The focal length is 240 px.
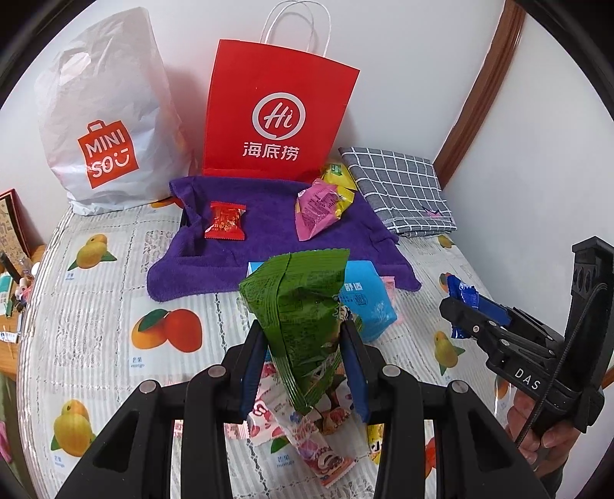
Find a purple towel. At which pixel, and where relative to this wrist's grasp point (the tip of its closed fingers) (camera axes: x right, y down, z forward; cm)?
[269, 246], offset (-4.8, -6.5, 20.8)

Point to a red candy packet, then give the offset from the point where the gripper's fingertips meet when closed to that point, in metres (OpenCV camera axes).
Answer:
(225, 222), offset (-0.108, -0.098, 0.187)

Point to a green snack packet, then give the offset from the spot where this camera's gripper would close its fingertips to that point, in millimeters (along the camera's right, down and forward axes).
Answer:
[296, 307], offset (-3, -16, -22)

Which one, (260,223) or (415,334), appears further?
(260,223)

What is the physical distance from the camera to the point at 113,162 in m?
0.236

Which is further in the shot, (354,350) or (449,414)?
(354,350)

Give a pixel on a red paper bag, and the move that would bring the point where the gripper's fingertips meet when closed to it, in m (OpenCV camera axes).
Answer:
(276, 115), offset (-0.040, -0.271, 0.183)

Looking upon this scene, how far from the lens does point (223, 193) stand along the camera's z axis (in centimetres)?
37.6

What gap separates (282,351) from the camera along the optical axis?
0.359 ft

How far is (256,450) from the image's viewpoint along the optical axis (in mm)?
166

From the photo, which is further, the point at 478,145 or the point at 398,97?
the point at 478,145

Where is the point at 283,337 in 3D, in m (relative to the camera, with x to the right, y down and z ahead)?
(-0.009, 0.033, 0.108)

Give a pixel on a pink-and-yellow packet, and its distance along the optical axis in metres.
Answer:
[321, 209], 0.362 metres

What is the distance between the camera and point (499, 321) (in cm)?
15.8

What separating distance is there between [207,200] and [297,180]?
0.561ft

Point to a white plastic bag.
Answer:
(104, 127)

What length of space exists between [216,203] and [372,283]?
0.837 feet

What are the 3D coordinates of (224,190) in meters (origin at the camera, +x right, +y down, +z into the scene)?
(-0.134, -0.130, 0.375)

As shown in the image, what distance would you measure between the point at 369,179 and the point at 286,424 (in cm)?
47.4

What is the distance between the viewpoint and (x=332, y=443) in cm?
18.6

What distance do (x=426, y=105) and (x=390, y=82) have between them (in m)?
0.147

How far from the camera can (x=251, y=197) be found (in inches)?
15.63

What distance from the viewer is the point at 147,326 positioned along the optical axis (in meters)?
0.212
